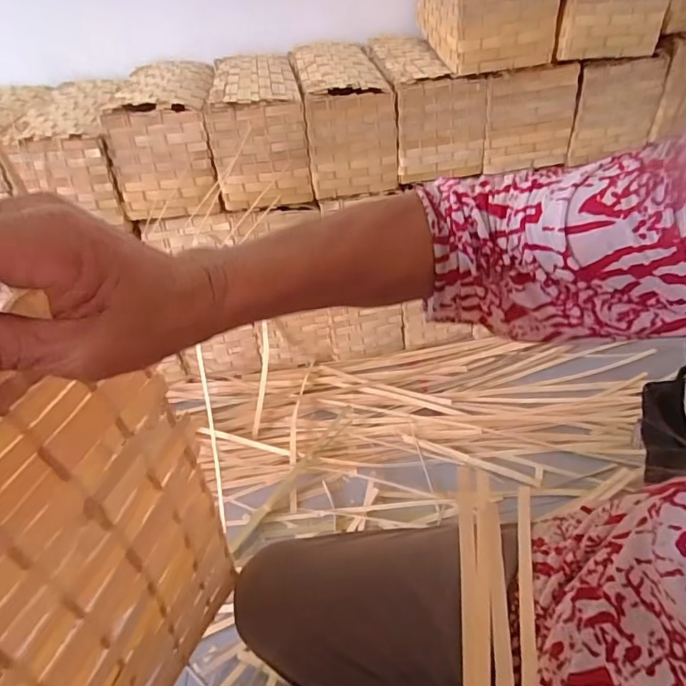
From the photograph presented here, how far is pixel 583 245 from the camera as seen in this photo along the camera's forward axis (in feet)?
0.927

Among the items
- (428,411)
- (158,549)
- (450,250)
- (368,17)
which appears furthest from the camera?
(368,17)

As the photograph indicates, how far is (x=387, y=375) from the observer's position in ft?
4.097

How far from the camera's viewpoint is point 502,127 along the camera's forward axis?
1.011 metres

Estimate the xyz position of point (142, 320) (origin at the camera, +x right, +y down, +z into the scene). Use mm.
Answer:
(-86, -10, 221)

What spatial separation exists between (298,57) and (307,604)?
1.139m

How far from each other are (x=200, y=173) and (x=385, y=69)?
0.452 metres

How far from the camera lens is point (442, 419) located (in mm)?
1126

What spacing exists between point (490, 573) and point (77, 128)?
100.5 centimetres

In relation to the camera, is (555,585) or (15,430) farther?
(555,585)

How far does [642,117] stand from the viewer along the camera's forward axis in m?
1.001

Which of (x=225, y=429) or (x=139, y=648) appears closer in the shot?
(x=139, y=648)

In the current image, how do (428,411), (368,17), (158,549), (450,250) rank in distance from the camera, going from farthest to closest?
1. (368,17)
2. (428,411)
3. (158,549)
4. (450,250)

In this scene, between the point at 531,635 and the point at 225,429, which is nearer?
the point at 531,635

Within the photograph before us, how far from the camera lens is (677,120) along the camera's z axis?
39.57 inches

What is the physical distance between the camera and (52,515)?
279 millimetres

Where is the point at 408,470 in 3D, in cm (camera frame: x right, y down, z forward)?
(13.4, 25.8, 104.1)

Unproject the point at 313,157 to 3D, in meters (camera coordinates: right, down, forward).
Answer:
(-0.058, -0.372, 1.002)

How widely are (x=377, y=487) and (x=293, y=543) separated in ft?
1.762

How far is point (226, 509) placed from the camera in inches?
41.33

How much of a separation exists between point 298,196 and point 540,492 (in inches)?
29.84

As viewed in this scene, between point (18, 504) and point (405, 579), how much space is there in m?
0.321

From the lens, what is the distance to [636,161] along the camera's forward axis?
0.870 feet
